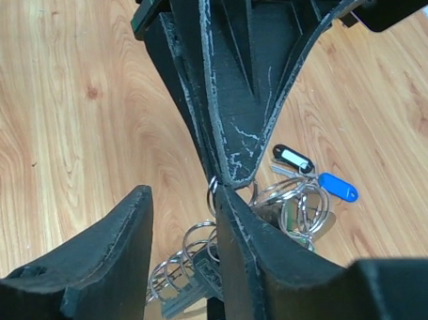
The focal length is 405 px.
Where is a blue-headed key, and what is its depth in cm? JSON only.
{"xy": [339, 187], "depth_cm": 44.4}
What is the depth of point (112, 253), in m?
0.09
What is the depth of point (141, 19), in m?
0.18
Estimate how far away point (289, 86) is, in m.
0.16
